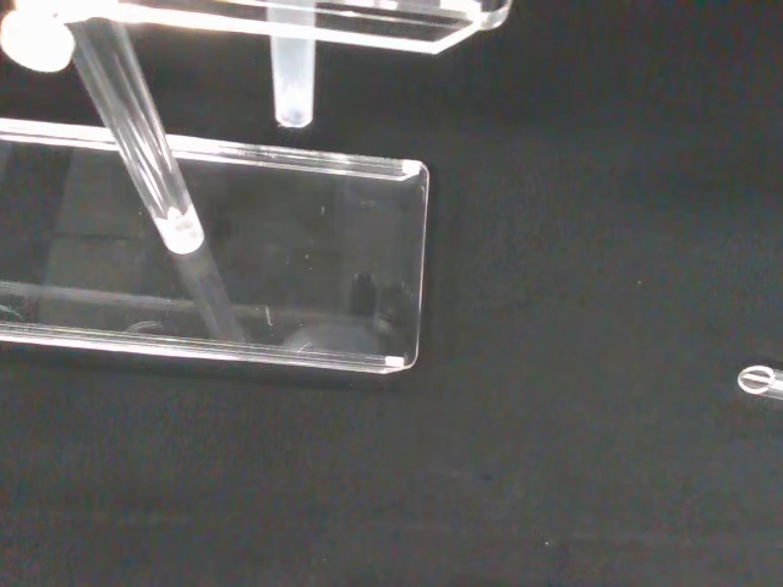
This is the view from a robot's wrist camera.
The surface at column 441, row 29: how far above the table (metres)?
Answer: approx. 0.182 metres
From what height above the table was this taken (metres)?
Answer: approx. 0.287 metres
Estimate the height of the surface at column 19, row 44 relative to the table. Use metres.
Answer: approx. 0.154 metres
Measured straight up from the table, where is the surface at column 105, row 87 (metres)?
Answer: approx. 0.113 metres
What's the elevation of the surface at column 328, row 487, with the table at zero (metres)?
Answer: approx. 0.000 metres
